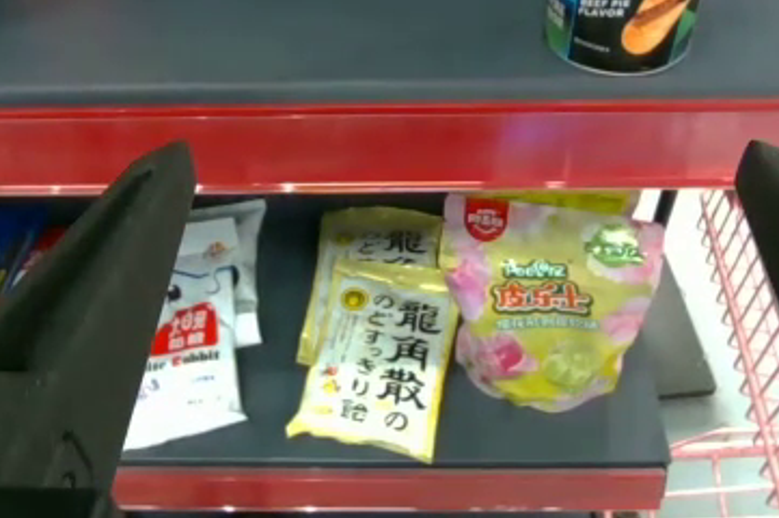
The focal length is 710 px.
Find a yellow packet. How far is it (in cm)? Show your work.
Position in the image: (374, 385)
Endpoints: (360, 442), (395, 267)
Size in the image = √((395 - 360)² + (442 - 267)²) = 178 px
Real size ≈ 18.3 cm
Depth = focal length · real size / size in the image = 710 · 18.3 / 178 = 73.0 cm
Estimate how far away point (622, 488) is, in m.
0.663
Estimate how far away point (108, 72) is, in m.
0.322
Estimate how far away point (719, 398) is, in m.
1.010
